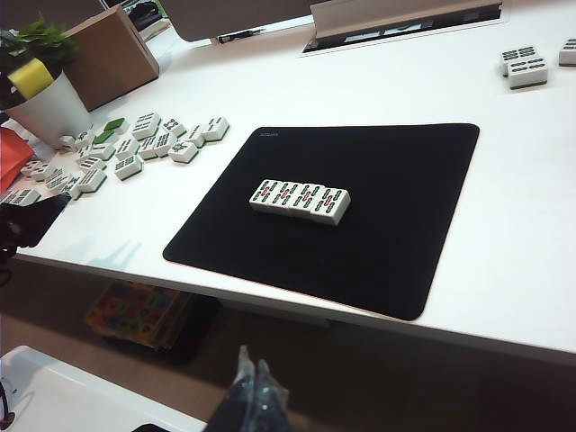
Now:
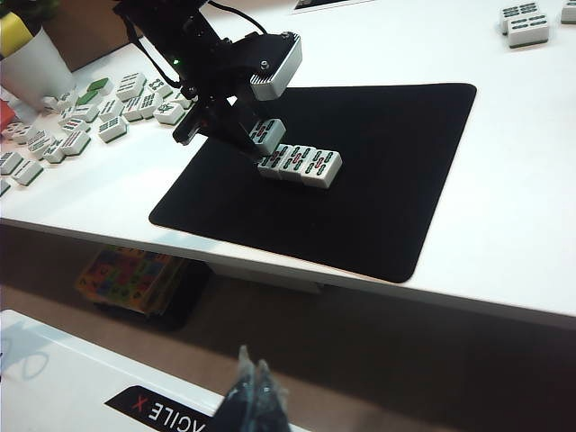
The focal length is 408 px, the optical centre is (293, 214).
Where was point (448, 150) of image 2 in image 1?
[454, 188]
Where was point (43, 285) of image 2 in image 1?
[53, 319]
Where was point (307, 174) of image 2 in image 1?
[316, 211]
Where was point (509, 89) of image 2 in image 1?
[511, 129]
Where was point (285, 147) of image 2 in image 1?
[295, 185]
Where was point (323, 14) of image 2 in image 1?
[330, 58]
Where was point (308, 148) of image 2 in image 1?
[317, 187]
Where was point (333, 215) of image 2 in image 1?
[342, 252]
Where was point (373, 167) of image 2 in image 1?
[381, 205]
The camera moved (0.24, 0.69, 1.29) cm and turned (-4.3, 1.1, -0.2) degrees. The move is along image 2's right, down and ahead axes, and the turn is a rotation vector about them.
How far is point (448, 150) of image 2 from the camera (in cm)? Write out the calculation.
In image 1: (454, 188)
Lens distortion: small
Corrected for the turn = (454, 188) rotated by (4.3, -1.1, 0.2) degrees = (446, 158)
Disparity in y = 158 - 150 = 8 px, too small to triangulate
Estimated depth ≈ 45.2 cm
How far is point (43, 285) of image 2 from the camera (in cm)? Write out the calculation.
In image 1: (53, 319)
Lens distortion: small
Corrected for the turn = (53, 319) rotated by (4.3, -1.1, 0.2) degrees = (46, 287)
Disparity in x = 46 - 43 = 3 px, too small to triangulate
Estimated depth ≈ 171.5 cm
